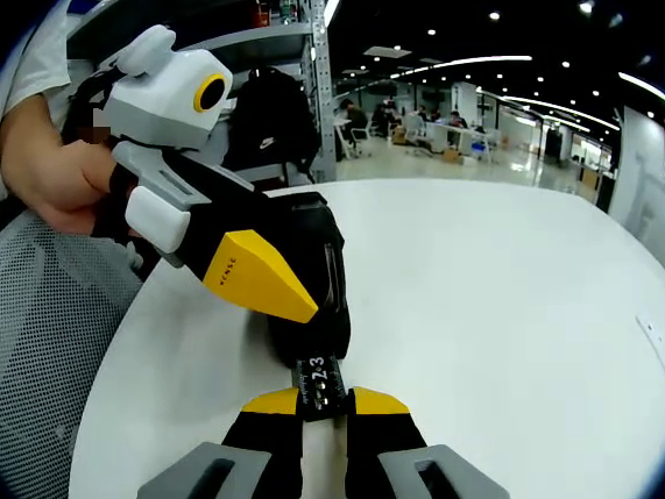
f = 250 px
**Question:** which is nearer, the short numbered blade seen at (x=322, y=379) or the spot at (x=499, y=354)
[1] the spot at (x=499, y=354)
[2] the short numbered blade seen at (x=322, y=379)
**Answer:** [2] the short numbered blade seen at (x=322, y=379)

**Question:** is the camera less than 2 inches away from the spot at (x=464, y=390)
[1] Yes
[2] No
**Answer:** [2] No

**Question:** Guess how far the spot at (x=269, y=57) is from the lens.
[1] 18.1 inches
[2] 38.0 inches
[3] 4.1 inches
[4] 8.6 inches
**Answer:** [2] 38.0 inches

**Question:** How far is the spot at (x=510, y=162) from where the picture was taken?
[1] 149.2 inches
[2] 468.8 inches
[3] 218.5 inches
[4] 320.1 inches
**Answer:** [1] 149.2 inches

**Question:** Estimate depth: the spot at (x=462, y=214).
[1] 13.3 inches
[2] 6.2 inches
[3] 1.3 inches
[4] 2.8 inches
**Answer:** [1] 13.3 inches

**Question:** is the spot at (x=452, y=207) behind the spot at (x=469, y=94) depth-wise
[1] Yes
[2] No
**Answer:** [2] No

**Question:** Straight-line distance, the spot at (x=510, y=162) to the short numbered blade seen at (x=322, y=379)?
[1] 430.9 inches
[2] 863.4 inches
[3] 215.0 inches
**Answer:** [3] 215.0 inches

